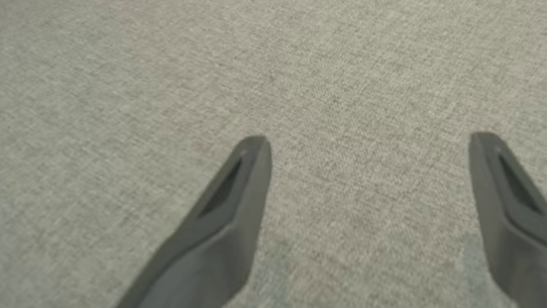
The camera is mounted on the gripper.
Operator: Check: the spot at pixel (x=536, y=219) nearer than 10 centimeters to camera?
Robot: Yes.
Operator: Check: the spot at pixel (x=285, y=2) nearer than 30 centimeters to camera?
Robot: Yes.
Operator: Check: the spot at pixel (x=295, y=49) nearer than 40 centimeters to camera?
Robot: Yes.
Operator: Check: the spot at pixel (x=465, y=118) nearer than 7 centimeters to camera?
Robot: No.
